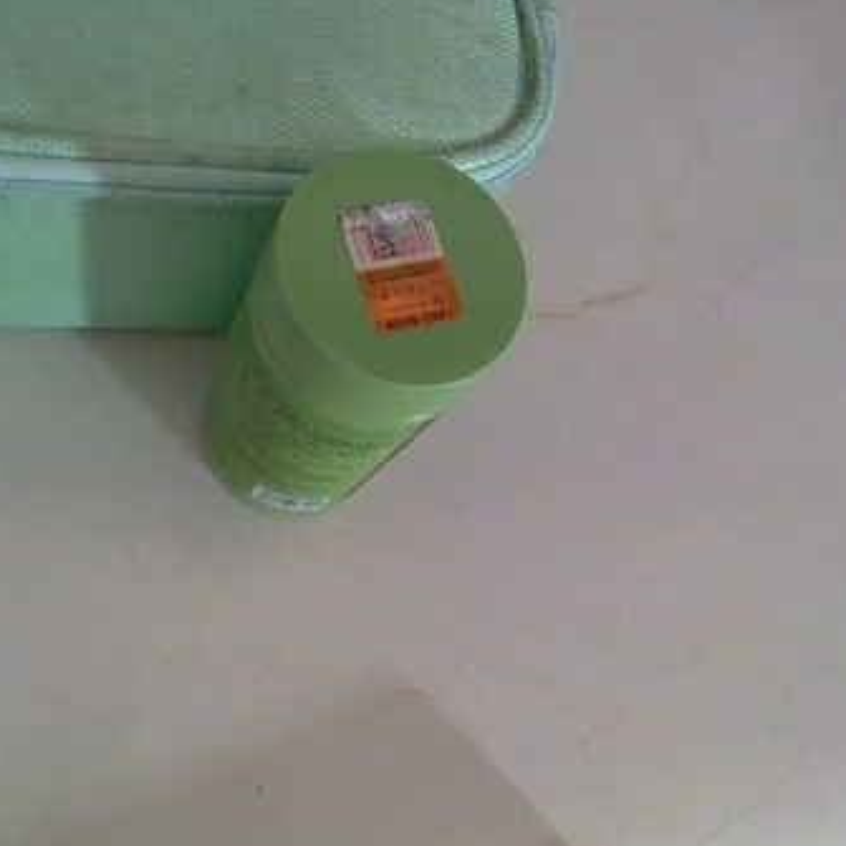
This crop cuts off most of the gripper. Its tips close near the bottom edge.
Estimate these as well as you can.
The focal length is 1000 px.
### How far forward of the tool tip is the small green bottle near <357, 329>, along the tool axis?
about 3.8 in

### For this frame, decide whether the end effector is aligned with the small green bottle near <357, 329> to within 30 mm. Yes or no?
yes

